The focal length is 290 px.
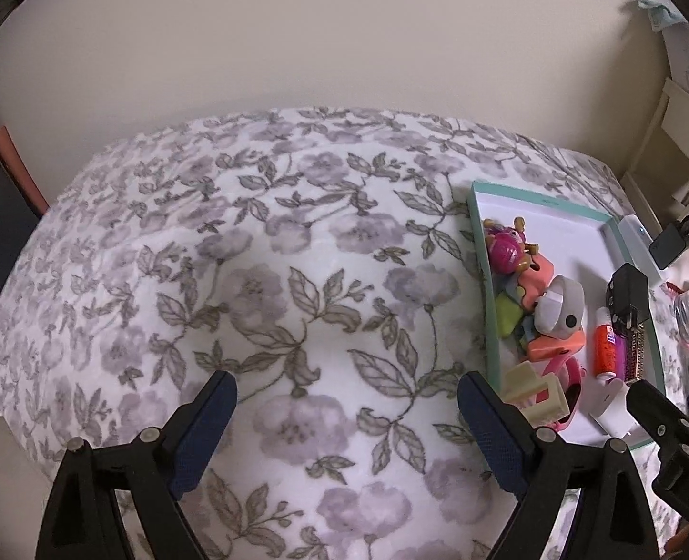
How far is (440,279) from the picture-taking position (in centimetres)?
26.3

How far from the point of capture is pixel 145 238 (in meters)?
0.317

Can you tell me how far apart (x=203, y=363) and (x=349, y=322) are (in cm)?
13.4

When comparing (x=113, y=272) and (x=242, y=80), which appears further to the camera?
(x=242, y=80)

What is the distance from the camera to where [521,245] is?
23.0cm

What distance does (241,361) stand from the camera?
0.752 feet

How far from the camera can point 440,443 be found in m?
0.185

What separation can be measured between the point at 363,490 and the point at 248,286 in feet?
0.669

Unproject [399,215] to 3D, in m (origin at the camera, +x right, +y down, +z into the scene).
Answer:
(0.059, -0.070, 0.309)

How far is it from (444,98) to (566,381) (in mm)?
471

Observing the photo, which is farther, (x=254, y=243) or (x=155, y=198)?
(x=155, y=198)

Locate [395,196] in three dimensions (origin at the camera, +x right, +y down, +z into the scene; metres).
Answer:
(0.059, -0.096, 0.325)

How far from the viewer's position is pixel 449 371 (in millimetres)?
216

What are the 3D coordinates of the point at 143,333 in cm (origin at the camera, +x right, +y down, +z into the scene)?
(-20.6, 5.2, 24.5)

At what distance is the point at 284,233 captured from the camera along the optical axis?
30.3 cm

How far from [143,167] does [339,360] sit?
0.510 metres

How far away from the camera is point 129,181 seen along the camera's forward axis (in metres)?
0.409

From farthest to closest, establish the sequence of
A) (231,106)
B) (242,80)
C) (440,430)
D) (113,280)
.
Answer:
(231,106) → (242,80) → (113,280) → (440,430)

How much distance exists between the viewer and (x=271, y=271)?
0.277 metres

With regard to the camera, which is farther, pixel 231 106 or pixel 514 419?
pixel 231 106

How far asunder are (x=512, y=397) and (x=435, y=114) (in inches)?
18.60

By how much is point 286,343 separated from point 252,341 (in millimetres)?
31

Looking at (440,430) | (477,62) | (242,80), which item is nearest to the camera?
(440,430)
